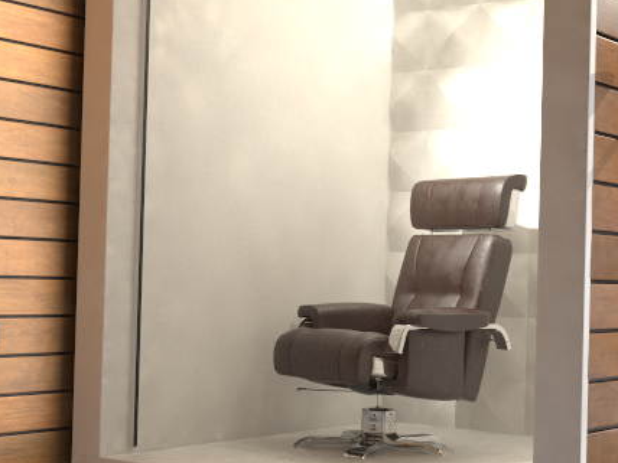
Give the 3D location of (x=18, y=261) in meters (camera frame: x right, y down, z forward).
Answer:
(-0.99, 0.10, 4.48)

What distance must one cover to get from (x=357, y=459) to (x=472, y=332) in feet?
2.24

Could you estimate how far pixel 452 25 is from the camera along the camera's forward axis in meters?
5.64

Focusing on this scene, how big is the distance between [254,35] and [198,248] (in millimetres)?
905

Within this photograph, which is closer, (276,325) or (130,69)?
(130,69)

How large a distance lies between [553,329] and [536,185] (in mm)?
2038

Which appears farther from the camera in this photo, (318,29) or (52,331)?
(318,29)

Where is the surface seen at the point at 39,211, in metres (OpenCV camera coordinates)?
(-0.93, -0.07, 4.55)

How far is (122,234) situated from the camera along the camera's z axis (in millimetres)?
4594

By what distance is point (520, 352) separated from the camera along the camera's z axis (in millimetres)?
5366

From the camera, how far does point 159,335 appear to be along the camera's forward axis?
473cm

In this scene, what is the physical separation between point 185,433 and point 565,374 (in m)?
1.90

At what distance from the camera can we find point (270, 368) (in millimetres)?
5206

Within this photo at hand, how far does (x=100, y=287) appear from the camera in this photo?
4.55 meters

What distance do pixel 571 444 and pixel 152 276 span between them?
6.22ft

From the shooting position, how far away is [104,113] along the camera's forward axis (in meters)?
4.57

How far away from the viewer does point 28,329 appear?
451cm

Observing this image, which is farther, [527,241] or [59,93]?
[527,241]

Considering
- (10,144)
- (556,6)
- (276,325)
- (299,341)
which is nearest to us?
(556,6)

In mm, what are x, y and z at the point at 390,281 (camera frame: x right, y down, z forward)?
(371, 229, 5785)

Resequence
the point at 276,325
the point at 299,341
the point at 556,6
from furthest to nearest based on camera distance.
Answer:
1. the point at 276,325
2. the point at 299,341
3. the point at 556,6

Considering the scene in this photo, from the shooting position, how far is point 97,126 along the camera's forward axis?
15.1 ft

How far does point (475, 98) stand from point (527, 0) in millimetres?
477
